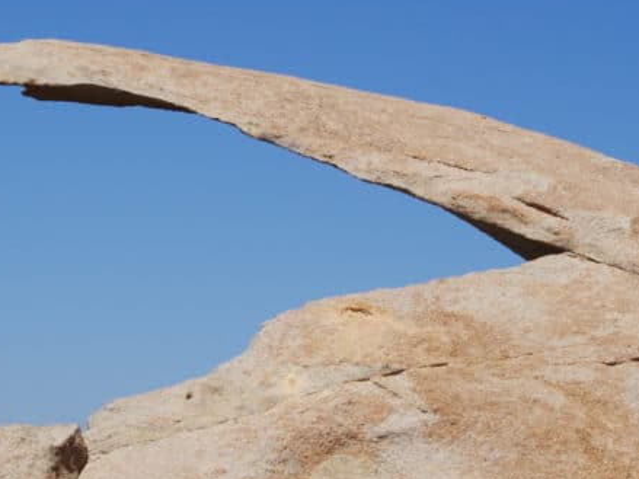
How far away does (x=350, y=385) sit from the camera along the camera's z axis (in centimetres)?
735

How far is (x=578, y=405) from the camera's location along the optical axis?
7329 mm

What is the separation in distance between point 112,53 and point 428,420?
10.6 feet

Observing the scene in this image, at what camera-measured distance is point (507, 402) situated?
7.28 meters

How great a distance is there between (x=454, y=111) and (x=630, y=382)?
2817 millimetres

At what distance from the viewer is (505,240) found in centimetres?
846

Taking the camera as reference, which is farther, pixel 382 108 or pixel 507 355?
pixel 382 108

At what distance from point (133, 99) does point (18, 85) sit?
669 millimetres

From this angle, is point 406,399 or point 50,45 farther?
point 50,45

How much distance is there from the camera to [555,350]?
7627 mm

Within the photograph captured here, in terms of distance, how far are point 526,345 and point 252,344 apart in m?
1.42

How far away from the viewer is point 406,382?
7358 mm

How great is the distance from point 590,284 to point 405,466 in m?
1.68

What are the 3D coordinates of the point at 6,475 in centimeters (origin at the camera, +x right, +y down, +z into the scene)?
(-149, 112, 702)

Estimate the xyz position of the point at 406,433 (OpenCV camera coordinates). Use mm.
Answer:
(422, 935, 7141)

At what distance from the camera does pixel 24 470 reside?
703 centimetres

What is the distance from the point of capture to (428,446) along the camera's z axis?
711 centimetres

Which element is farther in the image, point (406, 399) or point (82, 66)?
point (82, 66)

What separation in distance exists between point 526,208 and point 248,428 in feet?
7.26

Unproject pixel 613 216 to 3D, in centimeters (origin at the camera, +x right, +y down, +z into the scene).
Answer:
(169, -13, 847)

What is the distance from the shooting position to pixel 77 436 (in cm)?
736
